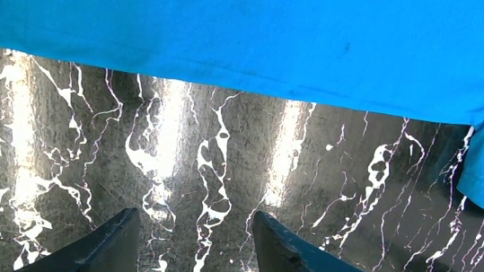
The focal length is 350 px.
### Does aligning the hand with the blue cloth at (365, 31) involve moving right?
Yes.

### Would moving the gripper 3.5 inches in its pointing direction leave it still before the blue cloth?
Yes.

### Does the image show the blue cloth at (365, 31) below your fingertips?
No.

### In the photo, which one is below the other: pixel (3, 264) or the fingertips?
Pixel (3, 264).

